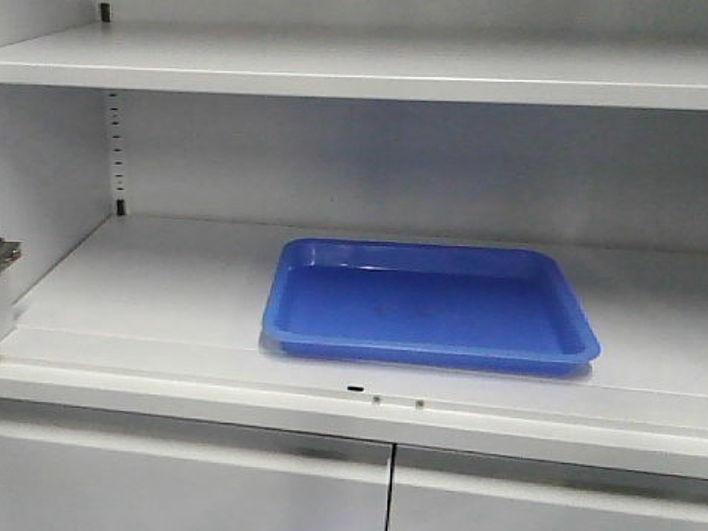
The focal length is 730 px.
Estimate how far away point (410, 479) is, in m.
0.701
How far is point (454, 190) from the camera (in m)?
1.025
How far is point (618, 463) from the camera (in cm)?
65.1
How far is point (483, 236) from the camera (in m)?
1.045
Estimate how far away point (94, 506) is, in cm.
80.6
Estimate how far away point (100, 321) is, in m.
0.816
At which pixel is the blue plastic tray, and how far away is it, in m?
(520, 304), 0.841 m
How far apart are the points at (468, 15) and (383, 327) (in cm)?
43.8
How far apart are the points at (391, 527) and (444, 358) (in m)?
0.179
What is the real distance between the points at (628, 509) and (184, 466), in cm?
42.6
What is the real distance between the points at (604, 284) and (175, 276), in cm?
53.4
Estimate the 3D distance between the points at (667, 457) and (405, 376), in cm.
23.6
